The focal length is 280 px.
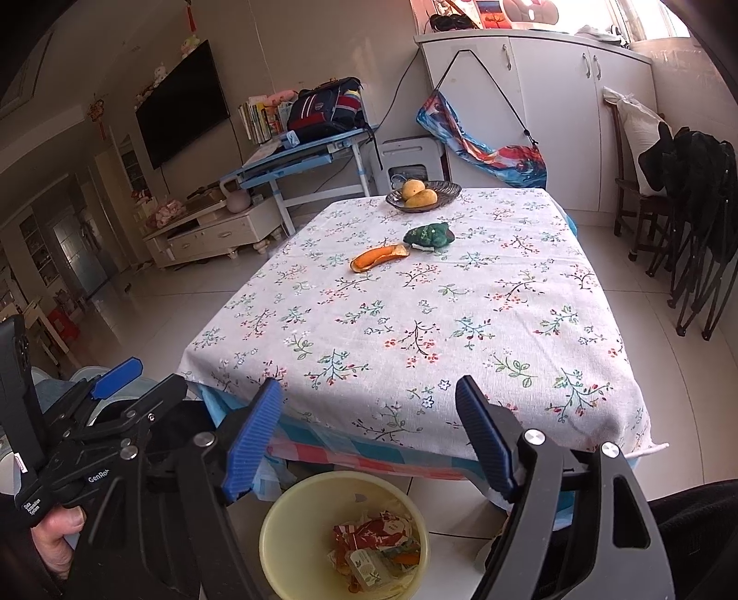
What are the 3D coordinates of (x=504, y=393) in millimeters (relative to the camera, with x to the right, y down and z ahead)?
(96, 59, 180)

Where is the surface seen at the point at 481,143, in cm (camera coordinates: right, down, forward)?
(51.0, -75.4, 105.2)

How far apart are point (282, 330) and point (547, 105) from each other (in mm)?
1380

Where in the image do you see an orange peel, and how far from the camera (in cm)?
(378, 256), 37.3 cm

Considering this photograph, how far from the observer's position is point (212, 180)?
1.885m

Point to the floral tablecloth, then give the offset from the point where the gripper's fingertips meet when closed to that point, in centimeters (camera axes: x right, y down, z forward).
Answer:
(438, 323), offset (6.4, -2.4, 13.2)

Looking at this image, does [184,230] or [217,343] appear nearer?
[217,343]

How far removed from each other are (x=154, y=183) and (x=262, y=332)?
3.043 meters

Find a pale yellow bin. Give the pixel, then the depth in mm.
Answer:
(281, 521), 300 mm

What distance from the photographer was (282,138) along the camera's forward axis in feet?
3.507

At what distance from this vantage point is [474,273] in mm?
312

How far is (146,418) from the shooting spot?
4.56 inches

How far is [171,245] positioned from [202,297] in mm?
985

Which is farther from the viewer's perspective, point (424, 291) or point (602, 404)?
point (424, 291)

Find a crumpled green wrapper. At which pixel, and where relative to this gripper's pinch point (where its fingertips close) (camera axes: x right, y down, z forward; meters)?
(428,235), offset (0.079, -0.136, 0.237)

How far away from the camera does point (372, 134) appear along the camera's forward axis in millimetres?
1152

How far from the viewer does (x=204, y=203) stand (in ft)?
5.597

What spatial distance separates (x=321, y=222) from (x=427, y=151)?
0.915 metres

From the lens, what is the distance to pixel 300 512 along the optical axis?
1.091ft

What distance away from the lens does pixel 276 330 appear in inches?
12.36

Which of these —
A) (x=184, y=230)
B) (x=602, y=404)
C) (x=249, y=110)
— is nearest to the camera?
(x=602, y=404)
